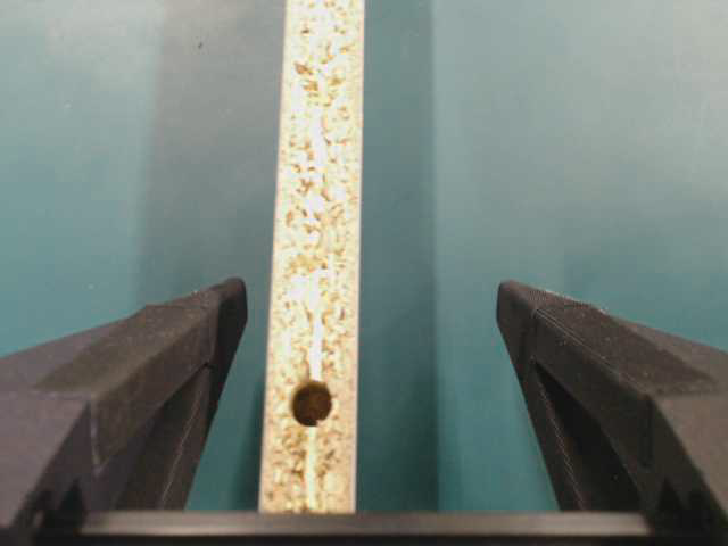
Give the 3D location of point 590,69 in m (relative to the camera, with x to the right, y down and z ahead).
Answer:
(0.066, -0.056, 0.202)

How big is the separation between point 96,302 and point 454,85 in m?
0.112

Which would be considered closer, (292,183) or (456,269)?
(292,183)

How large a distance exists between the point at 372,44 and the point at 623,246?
8.8cm

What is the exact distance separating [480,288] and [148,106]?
0.103m

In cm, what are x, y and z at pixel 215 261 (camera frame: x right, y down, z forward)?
(-3.6, -0.2, 18.9)

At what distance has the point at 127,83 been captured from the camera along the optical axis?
201mm

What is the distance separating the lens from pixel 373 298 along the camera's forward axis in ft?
0.609

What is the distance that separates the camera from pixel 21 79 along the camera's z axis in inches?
7.94

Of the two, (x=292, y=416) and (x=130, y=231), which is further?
(x=130, y=231)

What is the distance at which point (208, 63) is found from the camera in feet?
0.665

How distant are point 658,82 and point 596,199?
4.0cm

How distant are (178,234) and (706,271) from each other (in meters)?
0.138

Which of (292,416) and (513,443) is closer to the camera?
(292,416)

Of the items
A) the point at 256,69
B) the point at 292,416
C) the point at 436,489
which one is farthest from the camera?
the point at 256,69

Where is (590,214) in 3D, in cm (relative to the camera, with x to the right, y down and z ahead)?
(6.3, -1.5, 19.1)

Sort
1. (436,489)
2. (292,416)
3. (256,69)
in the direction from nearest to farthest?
(292,416)
(436,489)
(256,69)

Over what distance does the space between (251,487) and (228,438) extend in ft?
0.043

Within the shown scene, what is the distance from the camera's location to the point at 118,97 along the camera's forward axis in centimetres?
20.0

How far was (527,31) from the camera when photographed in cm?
20.5

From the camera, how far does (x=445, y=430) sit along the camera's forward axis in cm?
17.7

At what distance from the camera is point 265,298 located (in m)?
0.186

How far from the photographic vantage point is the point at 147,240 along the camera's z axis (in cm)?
19.0
